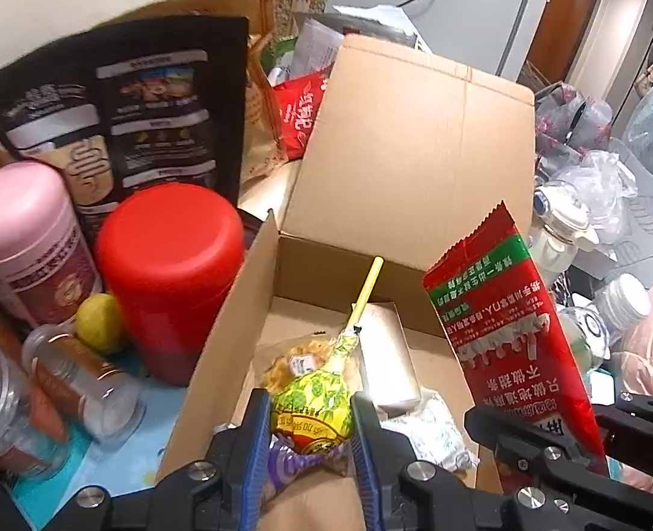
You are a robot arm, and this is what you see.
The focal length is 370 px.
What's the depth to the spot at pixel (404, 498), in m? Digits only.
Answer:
0.069
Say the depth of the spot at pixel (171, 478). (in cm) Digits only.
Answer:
6.8
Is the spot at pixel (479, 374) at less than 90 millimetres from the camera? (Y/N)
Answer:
N
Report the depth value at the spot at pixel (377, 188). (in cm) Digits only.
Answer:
32.4
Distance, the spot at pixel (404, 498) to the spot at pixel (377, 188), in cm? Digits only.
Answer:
28.3
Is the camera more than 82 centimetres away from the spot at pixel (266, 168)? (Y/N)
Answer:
N
